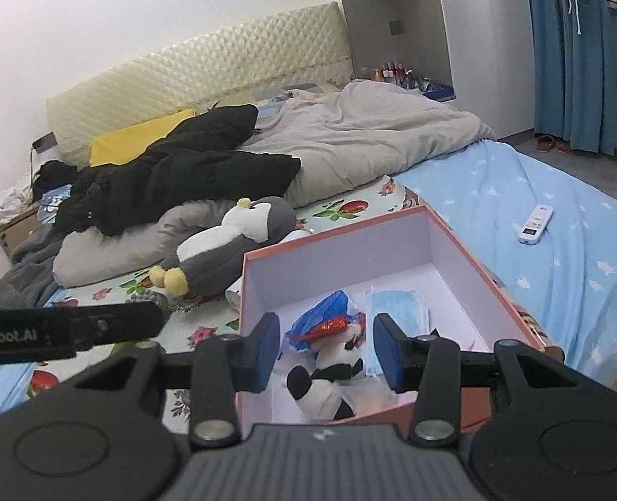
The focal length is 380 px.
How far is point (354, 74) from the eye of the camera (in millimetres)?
2102

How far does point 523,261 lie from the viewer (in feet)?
1.874

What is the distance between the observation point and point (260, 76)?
1.960 metres

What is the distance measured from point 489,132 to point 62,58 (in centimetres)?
226.8

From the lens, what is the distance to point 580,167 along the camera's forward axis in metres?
1.786

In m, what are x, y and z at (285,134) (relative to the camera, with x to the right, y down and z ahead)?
(-0.077, -0.371, 1.167)

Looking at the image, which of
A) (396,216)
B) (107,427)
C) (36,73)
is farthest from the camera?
(36,73)

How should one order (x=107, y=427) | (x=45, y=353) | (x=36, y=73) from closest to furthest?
(x=107, y=427) < (x=45, y=353) < (x=36, y=73)

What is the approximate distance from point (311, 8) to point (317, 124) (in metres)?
1.179

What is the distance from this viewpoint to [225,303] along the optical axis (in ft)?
2.288

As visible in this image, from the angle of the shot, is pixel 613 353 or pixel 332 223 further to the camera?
pixel 332 223

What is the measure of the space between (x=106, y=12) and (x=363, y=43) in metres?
1.580

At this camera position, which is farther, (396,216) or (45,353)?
(396,216)

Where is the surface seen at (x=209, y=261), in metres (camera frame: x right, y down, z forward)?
(-0.176, 0.021, 0.654)

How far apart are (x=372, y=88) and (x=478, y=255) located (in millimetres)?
1005

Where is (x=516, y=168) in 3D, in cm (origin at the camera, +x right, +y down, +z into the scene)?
(52.8, -20.5, 83.5)

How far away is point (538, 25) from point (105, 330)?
2639 mm

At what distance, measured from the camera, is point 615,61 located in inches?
55.23

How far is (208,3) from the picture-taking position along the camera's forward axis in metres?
1.771

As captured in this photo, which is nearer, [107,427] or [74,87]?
[107,427]

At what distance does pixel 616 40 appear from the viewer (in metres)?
1.330

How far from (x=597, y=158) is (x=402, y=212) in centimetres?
213.8

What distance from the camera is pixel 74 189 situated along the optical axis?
3.803ft
